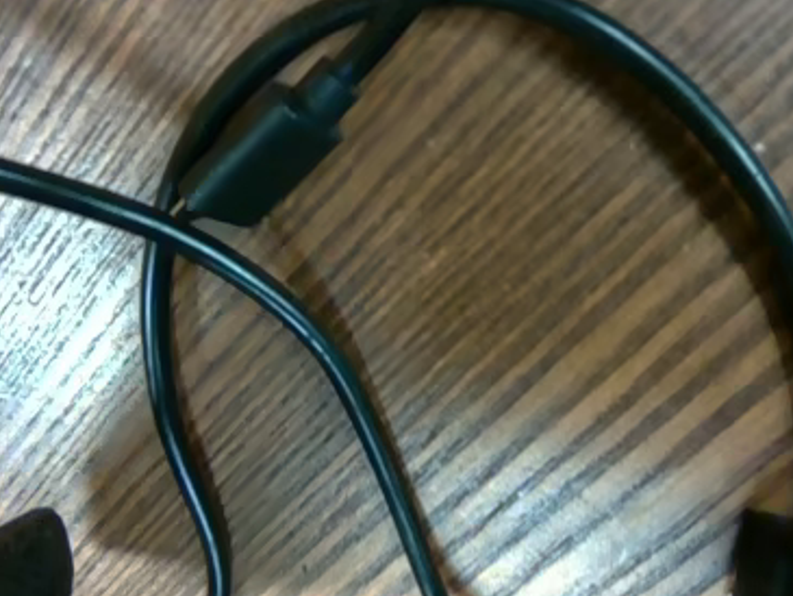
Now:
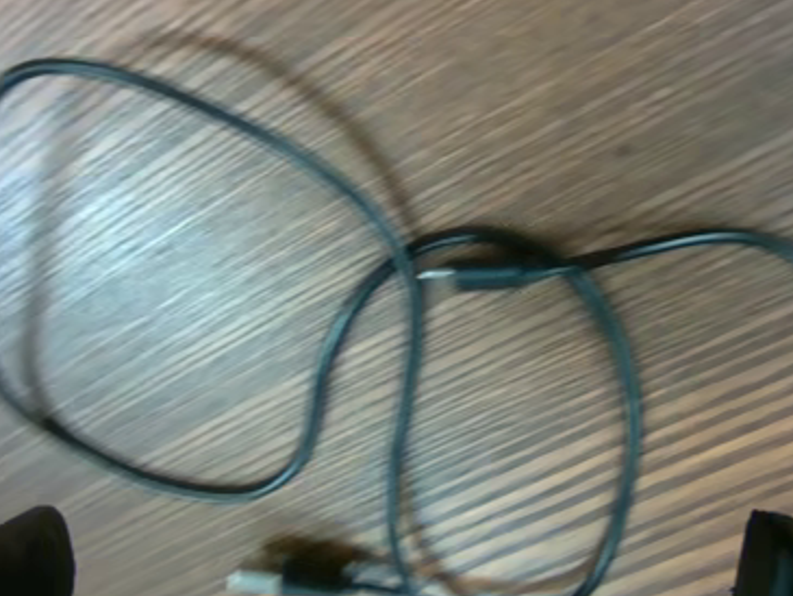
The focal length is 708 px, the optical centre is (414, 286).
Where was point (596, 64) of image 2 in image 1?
out of view
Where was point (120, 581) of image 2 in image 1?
out of view
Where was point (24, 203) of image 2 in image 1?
out of view
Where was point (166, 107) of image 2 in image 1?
out of view
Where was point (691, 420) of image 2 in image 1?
out of view
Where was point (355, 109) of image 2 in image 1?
out of view
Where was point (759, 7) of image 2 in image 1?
out of view
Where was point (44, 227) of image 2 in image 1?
out of view
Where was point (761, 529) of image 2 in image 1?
on the gripper
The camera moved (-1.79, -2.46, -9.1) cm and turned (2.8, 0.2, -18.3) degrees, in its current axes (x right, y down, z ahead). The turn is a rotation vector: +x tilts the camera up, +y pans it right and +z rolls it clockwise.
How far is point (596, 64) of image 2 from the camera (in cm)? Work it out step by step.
Same point in image 1: out of view, so can't triangulate
Depth ≈ 15.3 cm
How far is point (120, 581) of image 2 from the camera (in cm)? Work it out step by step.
Same point in image 1: out of view, so can't triangulate
Depth ≈ 21.2 cm
